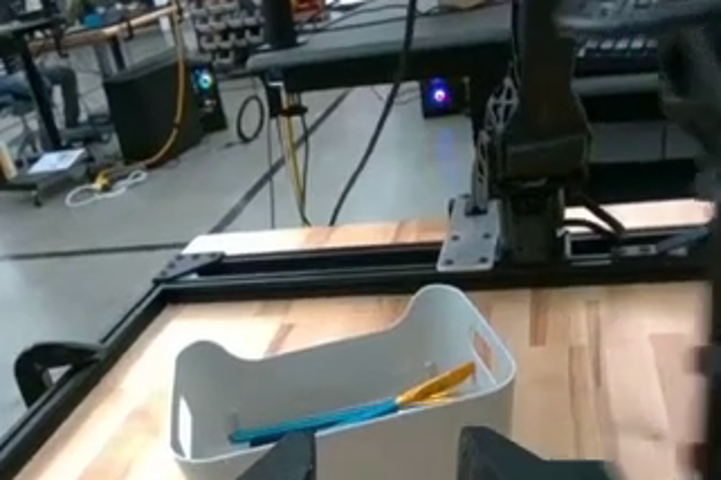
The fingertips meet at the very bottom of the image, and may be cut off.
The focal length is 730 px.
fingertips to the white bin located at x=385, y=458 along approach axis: 0.25m
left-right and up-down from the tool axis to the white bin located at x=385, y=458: right by 0.02m, then down by 0.14m
